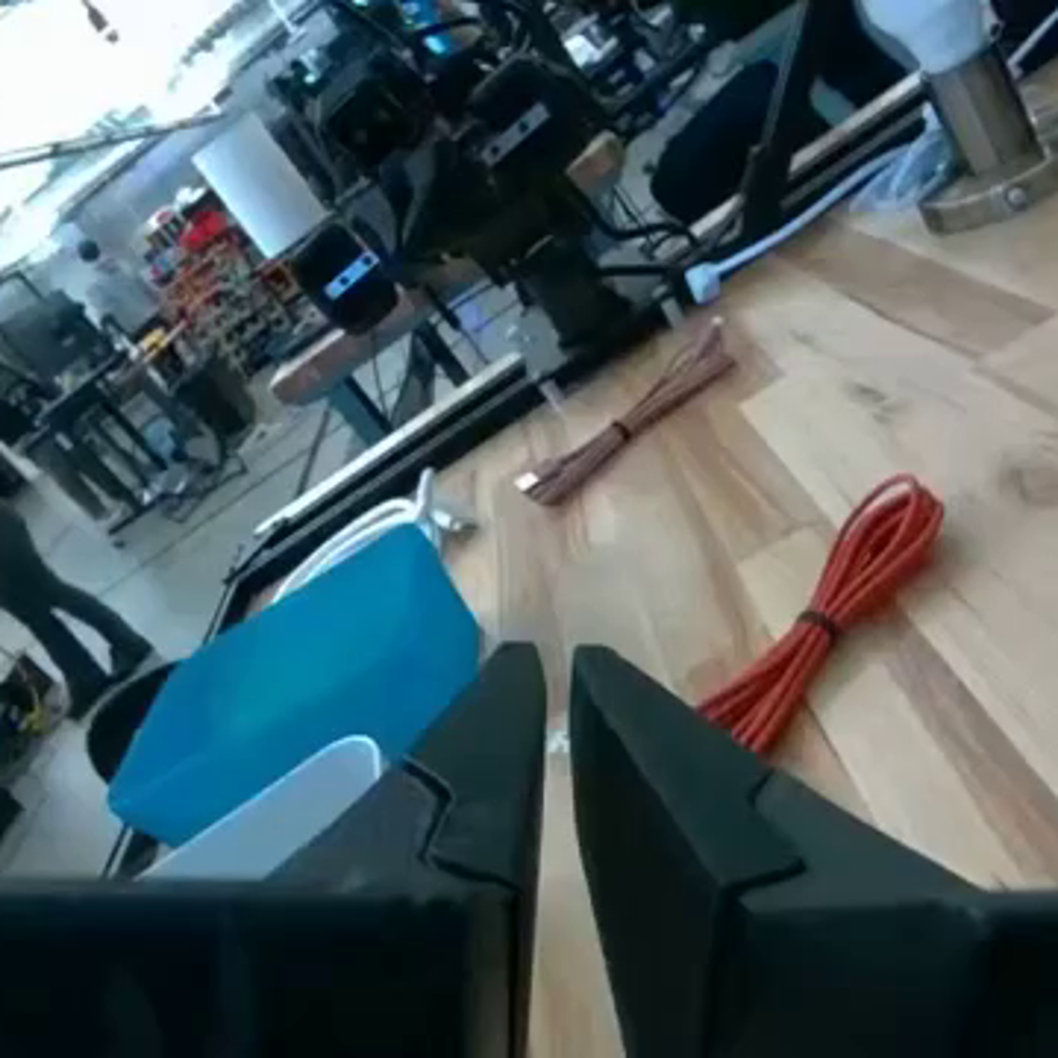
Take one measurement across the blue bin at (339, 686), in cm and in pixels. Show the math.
Real size ~ 19.7 cm
Edge pixels: (118, 813), (462, 602)
Size in pixels = sqrt((462 - 118)**2 + (813 - 602)**2) = 404 px
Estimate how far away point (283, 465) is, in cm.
509.0
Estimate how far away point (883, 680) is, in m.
0.324
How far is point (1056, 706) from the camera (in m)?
0.275
